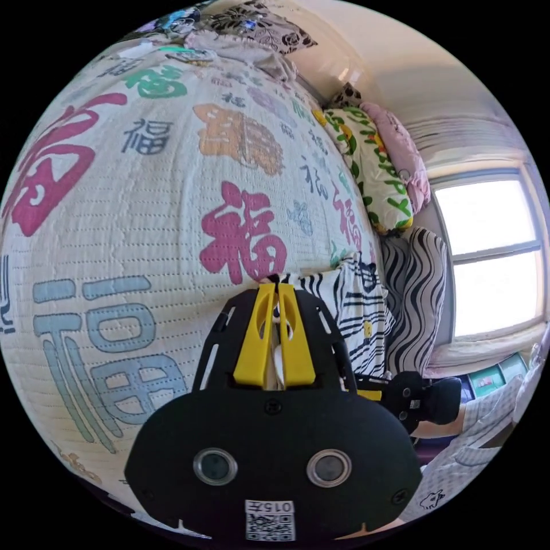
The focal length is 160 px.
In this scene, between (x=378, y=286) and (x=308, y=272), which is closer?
(x=308, y=272)

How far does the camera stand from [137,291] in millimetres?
128

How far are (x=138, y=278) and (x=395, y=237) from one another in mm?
1516

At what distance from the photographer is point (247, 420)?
0.042 meters

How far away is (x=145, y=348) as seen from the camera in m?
0.125

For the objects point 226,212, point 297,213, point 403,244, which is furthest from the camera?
point 403,244

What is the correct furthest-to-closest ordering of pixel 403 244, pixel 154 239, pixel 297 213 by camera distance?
pixel 403 244 > pixel 297 213 > pixel 154 239

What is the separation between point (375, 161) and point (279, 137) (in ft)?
3.078

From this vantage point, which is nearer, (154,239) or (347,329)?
(154,239)

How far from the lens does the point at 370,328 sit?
1.933ft

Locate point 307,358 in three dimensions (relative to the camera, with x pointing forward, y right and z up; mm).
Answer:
(70, 14, -36)

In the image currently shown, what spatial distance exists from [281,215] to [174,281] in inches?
8.60

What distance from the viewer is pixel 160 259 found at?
0.487 ft

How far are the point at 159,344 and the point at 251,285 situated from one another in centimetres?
13.6

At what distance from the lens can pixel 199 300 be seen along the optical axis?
175mm

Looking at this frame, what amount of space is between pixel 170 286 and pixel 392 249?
1444 mm

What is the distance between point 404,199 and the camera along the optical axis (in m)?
0.845

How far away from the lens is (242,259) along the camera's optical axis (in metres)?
0.223

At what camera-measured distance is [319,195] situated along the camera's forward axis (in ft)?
1.370

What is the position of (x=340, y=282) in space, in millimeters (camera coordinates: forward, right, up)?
(406, 165, -3)

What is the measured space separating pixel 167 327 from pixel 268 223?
21.6 centimetres

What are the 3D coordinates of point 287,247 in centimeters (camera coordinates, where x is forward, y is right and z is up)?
(29.2, 1.9, 6.2)

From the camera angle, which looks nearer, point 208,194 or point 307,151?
point 208,194
